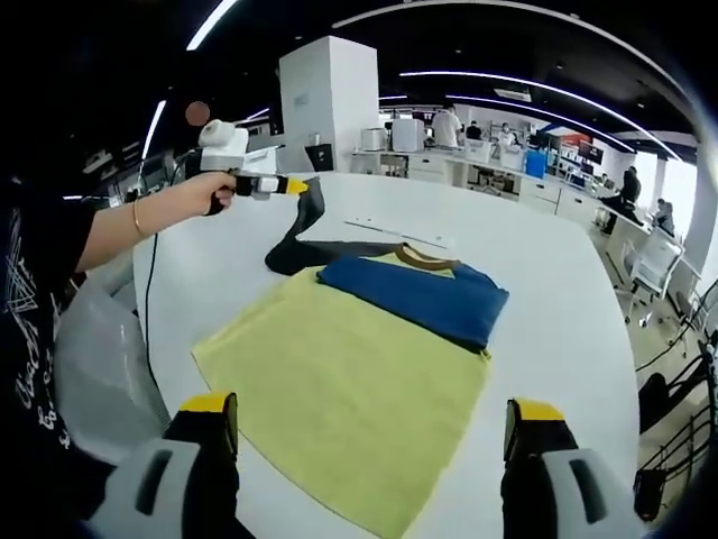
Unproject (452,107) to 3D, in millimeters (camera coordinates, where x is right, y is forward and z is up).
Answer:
(2248, 4635, 4830)

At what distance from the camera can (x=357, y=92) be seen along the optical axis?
2.271m

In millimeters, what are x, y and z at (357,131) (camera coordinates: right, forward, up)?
(-142, 2577, 2027)

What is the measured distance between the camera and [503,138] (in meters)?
4.009

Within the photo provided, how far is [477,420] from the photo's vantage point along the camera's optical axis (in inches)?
7.93

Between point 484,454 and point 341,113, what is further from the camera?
point 341,113

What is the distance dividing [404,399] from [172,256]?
77.7cm

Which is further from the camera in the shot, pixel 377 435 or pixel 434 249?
pixel 434 249

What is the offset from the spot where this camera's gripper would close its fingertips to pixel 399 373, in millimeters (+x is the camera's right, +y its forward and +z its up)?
(25, 130, -42)

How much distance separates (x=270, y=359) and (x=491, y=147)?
2534mm

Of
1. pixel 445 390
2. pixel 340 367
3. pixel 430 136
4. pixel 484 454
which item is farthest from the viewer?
pixel 430 136

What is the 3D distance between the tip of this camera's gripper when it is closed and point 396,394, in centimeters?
12.5

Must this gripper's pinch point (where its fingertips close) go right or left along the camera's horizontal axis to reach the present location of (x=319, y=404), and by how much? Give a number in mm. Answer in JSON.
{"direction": "left", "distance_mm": 64}

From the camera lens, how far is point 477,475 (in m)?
0.153

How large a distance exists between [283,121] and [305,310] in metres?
3.357

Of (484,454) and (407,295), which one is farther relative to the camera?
(407,295)

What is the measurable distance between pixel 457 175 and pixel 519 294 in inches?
99.97

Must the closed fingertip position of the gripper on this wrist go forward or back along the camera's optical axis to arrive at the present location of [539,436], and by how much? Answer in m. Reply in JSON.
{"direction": "back", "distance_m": 0.069}

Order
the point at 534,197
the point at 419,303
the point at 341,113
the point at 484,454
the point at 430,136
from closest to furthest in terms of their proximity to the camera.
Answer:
the point at 484,454 < the point at 419,303 < the point at 534,197 < the point at 341,113 < the point at 430,136

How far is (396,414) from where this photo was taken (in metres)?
0.217

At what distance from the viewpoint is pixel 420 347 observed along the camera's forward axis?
0.931 ft

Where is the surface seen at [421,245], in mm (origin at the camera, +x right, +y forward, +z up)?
(115, 500, 94)

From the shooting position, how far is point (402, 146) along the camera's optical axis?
215.1 cm

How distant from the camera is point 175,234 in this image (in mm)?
742

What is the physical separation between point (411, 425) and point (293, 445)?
0.121 m

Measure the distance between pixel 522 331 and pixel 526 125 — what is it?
6.710m

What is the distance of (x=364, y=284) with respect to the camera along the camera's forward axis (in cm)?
38.3
